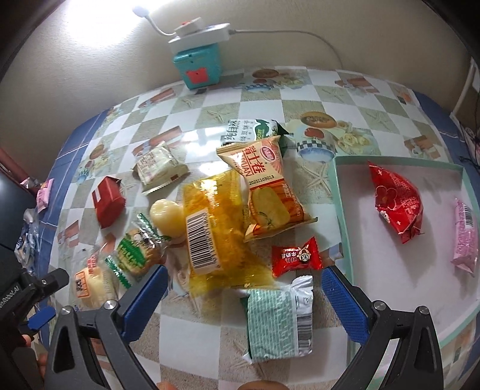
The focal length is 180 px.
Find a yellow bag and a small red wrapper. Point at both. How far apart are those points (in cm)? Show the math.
Yellow bag: at (222, 262), depth: about 13.5 cm
Small red wrapper: at (287, 259), depth: about 15.1 cm
Difference across the image: about 5.4 cm
Depth difference = 15.1 - 13.5 = 1.6 cm
Straight-line distance = sqrt(difference across the image^2 + depth difference^2) = sqrt(5.4^2 + 1.6^2) = 5.6 cm
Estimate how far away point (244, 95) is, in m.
0.271
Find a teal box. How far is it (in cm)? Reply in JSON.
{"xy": [199, 67], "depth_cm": 25.8}
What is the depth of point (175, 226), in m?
0.170
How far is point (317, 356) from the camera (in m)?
0.120
